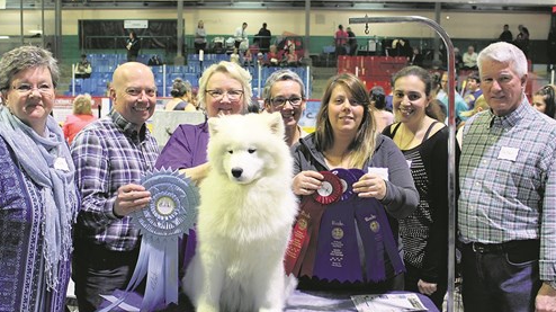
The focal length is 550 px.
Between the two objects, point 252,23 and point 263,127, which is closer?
point 263,127

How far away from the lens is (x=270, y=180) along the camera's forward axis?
1919 millimetres

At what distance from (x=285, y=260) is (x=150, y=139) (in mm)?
848

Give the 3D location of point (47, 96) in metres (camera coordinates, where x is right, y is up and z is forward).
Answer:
(-0.85, 0.22, 1.99)

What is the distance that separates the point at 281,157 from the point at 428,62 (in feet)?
51.9

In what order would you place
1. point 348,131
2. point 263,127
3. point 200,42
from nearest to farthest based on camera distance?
point 263,127, point 348,131, point 200,42

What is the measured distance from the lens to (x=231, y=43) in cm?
1735

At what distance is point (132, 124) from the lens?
2356 millimetres

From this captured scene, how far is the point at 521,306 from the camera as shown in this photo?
2.29 metres

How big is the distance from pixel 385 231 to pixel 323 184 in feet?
1.13

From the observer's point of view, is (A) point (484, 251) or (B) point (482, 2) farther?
(B) point (482, 2)

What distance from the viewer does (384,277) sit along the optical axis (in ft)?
7.73

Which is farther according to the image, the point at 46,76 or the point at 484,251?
the point at 484,251

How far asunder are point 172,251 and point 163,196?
0.23m

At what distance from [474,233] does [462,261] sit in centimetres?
24

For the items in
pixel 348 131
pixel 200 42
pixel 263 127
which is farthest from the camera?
pixel 200 42

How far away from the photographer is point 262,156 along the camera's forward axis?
190 cm

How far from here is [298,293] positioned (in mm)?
2358

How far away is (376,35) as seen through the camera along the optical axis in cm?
1801

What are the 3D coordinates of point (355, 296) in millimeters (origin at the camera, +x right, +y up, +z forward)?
(328, -600, 2336)

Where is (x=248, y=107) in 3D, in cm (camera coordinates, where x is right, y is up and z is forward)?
(-14, 23, 257)

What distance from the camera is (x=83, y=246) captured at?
230 cm

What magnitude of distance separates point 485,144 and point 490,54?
1.26 feet
